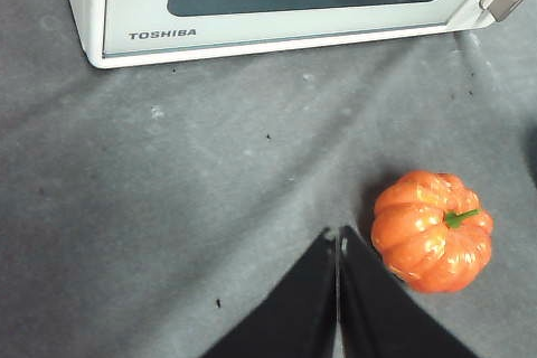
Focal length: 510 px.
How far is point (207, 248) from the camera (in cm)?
31.9
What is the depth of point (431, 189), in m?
0.351
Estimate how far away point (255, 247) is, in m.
0.332
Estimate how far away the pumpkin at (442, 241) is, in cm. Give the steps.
Real size ≈ 8.0 cm
Endpoints: (389, 188), (476, 274)
Size in the image = sqrt((476 - 389)^2 + (274 - 188)^2) = 122 px
Distance = focal length * real size / size in the image = 510 * 8.0 / 122 = 33.4 cm
